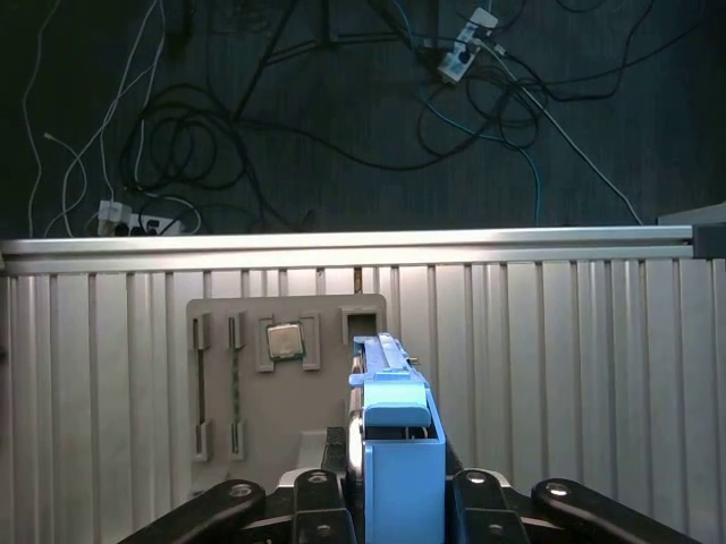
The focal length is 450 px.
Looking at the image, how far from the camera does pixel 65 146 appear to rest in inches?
51.85

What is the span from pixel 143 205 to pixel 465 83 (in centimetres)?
104.3

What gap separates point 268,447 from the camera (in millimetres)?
463

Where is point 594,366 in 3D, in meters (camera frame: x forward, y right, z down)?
(0.496, 0.258, 0.099)

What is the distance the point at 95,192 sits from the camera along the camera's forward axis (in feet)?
4.300

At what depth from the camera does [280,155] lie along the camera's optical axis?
52.77 inches

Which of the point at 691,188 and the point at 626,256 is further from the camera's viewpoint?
the point at 691,188

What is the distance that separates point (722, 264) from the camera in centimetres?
50.6

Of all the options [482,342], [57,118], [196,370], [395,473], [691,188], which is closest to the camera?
[395,473]

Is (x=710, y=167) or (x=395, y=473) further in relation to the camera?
(x=710, y=167)

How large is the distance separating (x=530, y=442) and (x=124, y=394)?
17.26 inches

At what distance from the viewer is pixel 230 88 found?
1336 mm

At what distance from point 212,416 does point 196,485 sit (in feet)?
0.216

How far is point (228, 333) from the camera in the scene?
447 millimetres

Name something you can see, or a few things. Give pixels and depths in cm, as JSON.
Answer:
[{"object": "processor chip", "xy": [285, 340], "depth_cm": 45.7}, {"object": "disk", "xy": [396, 453], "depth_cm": 11.3}, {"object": "parts tray", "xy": [216, 329], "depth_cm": 46.1}]

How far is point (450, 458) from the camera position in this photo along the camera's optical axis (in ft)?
0.406

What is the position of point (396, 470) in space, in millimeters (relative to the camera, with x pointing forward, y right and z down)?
(113, 8, 49)

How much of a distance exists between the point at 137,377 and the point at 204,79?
3.730ft
